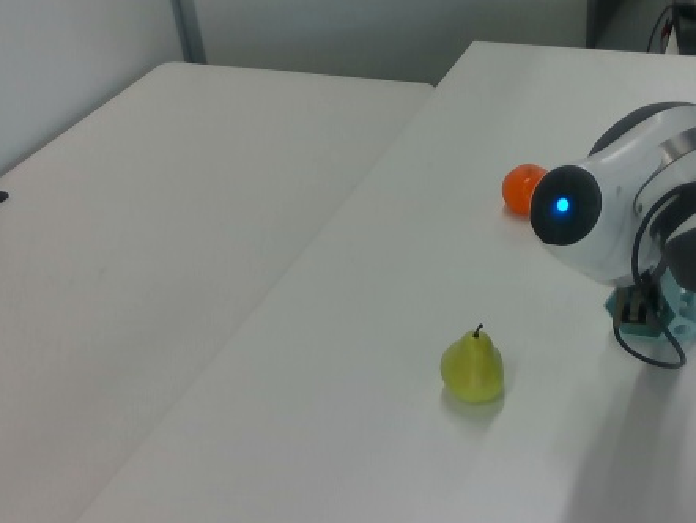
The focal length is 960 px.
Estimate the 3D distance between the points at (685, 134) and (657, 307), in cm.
30.0
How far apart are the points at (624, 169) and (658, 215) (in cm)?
4.9
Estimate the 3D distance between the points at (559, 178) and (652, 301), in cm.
30.1
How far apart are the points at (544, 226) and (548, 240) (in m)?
0.013
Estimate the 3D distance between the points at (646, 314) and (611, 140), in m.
0.251
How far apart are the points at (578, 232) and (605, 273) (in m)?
0.109
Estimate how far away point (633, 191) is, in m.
0.814
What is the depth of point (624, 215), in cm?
82.0
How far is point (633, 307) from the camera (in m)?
1.021
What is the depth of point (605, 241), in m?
0.815
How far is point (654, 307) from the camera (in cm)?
106.4
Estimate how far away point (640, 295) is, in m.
1.022
